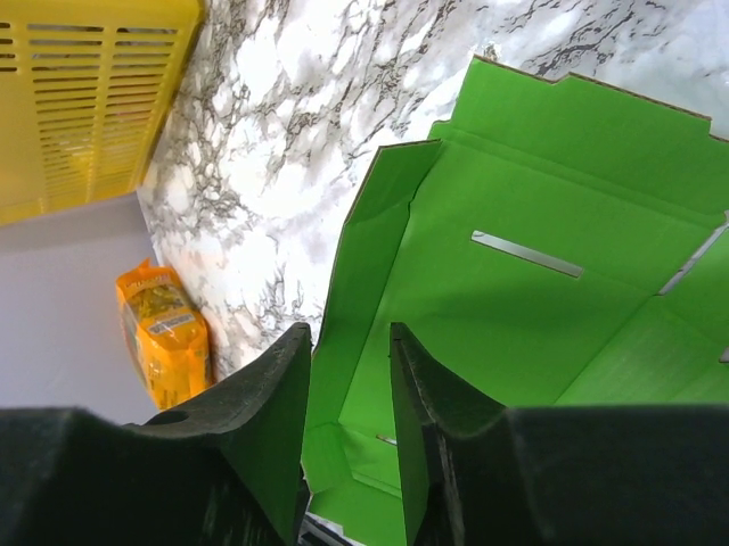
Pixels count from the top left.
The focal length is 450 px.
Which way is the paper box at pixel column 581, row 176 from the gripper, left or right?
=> Looks like right.
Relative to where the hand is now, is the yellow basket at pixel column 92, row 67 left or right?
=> Hmm, left.
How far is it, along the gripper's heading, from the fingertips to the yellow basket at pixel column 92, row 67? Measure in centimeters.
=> About 24.2 centimeters.
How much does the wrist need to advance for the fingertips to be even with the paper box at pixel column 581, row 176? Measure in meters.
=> The paper box at pixel column 581, row 176 is 0.025 meters ahead.
